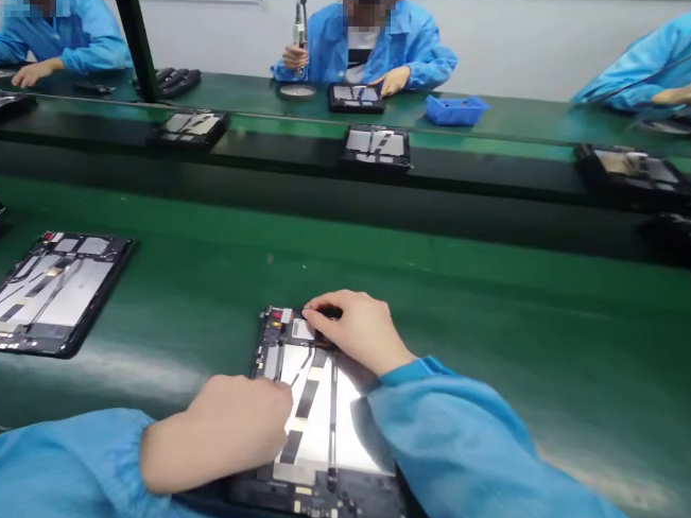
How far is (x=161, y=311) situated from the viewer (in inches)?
16.62

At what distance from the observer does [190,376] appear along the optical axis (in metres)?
0.378

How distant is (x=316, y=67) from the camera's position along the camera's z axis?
3.773 ft

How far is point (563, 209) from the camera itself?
77.1cm

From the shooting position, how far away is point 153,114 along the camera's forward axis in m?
0.871

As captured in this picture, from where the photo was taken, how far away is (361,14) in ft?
3.077

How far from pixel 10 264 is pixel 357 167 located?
2.300 feet

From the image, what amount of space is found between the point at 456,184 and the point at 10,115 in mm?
1346

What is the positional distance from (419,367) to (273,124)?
114.2cm

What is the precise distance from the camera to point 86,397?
0.331 meters

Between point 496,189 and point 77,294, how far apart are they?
0.820 metres

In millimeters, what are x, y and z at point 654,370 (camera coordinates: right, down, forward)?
(353, 172, 536)

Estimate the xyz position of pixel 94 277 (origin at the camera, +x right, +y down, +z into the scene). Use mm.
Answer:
(-362, 39, 418)

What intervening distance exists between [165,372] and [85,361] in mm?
106

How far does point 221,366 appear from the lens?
0.399 metres

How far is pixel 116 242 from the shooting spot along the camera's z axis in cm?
46.8

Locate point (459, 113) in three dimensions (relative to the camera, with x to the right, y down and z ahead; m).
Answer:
(0.288, -0.514, 0.976)
